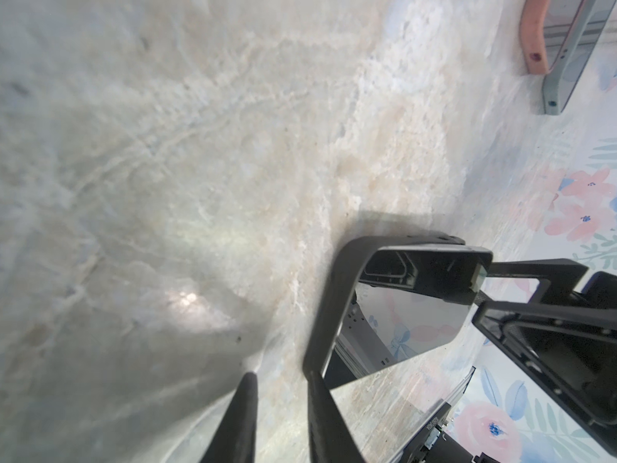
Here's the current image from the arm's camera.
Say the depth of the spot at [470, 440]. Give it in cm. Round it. approximately 69 cm
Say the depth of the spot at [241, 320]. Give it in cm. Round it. approximately 9 cm
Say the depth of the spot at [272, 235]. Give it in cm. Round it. approximately 8 cm
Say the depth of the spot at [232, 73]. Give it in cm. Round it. approximately 6 cm
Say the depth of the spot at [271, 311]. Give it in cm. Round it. approximately 9 cm
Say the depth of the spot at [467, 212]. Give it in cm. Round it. approximately 22 cm
